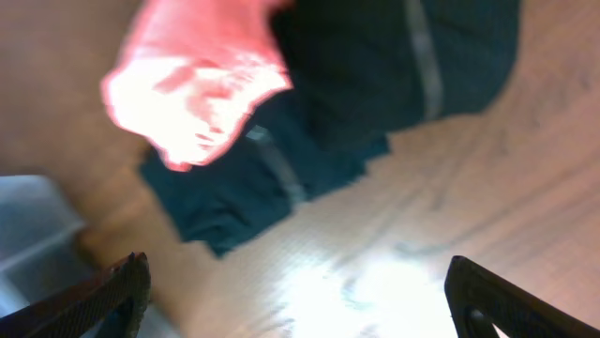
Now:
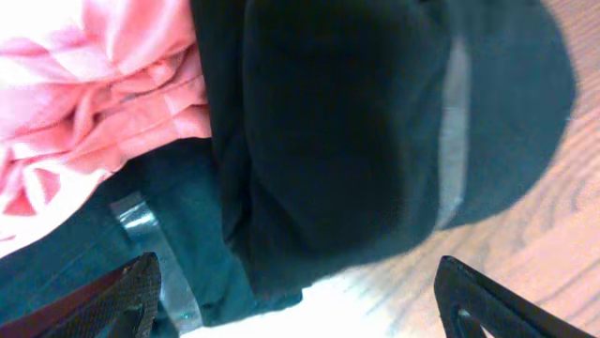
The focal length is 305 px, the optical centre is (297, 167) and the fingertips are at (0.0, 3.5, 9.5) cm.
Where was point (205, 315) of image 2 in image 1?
[306, 191]
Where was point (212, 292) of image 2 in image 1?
[307, 176]
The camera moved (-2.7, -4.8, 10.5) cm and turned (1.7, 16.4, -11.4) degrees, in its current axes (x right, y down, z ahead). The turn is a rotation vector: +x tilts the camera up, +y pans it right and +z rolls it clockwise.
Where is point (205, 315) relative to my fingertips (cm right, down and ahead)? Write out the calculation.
In image 1: (306, 191)
Lens distortion: small
Without the rotation = (306, 191) rotated by (-1.7, -16.4, 11.4) degrees = (211, 194)
Disparity in y = 194 - 315 = -121 px
Pixels from centre = 194 - 167 = 27 px
Depth = (focal length · move down - pixels from centre · move ahead) / disparity = (305 · (-4.8) - 27 · 10.5) / (-121) = (-1464 - 283.5) / (-121) = -1747.5 / (-121) = 14.4 cm
Right of the camera = (x - centre x) · depth / focal length = (205 - 297) · 14.4 / 305 = -4.3 cm
Down from the camera = (y - centre y) · depth / focal length = (315 - 167) · 14.4 / 305 = 7.0 cm
From the fingertips = (right, down, depth) - fingertips = (-4.3, 7.0, 14.4) - (0.0, 3.5, 9.5) = (-4.3, 3.5, 4.9) cm
Is that point where the fingertips would close? no
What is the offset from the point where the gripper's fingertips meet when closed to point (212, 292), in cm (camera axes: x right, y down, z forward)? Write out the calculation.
In image 1: (307, 176)
Lens distortion: small
Without the rotation = (307, 176) rotated by (-1.7, -16.4, 11.4) degrees = (216, 178)
Disparity in y = 178 - 292 = -114 px
Pixels from centre = 178 - 167 = 11 px
Depth = (focal length · move down - pixels from centre · move ahead) / disparity = (305 · (-4.8) - 11 · 10.5) / (-114) = (-1464 - 115.5) / (-114) = -1579.5 / (-114) = 13.9 cm
Right of the camera = (x - centre x) · depth / focal length = (212 - 297) · 13.9 / 305 = -3.9 cm
Down from the camera = (y - centre y) · depth / focal length = (292 - 167) · 13.9 / 305 = 5.7 cm
From the fingertips = (right, down, depth) - fingertips = (-3.9, 5.7, 13.9) - (0.0, 3.5, 9.5) = (-3.9, 2.2, 4.4) cm
Is that point where the fingertips would close? no
